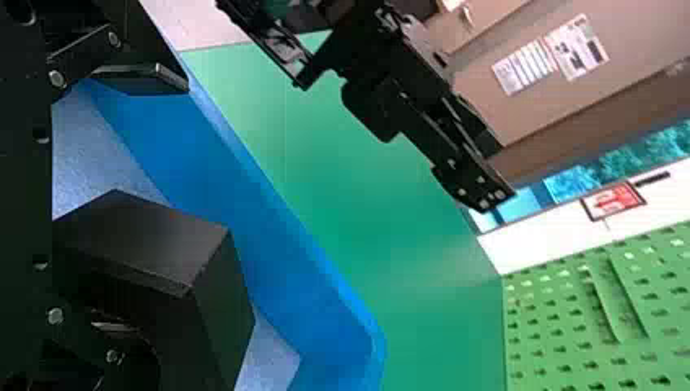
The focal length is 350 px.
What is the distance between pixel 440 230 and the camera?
90.2cm

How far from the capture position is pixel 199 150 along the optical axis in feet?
0.968

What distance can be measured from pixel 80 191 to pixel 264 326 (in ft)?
0.656

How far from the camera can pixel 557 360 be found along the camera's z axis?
0.759 m

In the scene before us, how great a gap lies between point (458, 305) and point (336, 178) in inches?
16.39

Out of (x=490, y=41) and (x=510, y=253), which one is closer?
(x=510, y=253)

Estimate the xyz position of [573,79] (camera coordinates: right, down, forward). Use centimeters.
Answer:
(136.2, -71.9, 208.8)

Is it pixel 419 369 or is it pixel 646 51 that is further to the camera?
pixel 646 51

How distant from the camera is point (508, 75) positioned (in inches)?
86.54

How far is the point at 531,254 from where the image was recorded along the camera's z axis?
127.7 cm

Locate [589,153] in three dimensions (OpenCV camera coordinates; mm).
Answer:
(1569, -289, 2246)

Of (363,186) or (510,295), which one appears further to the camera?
(510,295)

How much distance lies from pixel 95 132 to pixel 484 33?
2339 millimetres

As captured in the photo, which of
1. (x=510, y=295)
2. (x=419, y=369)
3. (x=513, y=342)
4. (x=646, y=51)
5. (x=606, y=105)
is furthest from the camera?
(x=606, y=105)

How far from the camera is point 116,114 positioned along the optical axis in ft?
1.000

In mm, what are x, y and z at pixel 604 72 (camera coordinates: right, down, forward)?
(1501, -735, 2022)

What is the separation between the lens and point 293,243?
0.305 m

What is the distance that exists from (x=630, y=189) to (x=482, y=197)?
4.348 feet

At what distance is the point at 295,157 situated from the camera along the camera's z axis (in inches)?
21.52

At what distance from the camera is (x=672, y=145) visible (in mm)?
2587

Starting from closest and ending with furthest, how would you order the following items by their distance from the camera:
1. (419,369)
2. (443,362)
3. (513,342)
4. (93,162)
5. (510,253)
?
(93,162) → (419,369) → (443,362) → (513,342) → (510,253)

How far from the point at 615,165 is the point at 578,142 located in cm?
82.8

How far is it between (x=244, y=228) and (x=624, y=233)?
1.265 meters
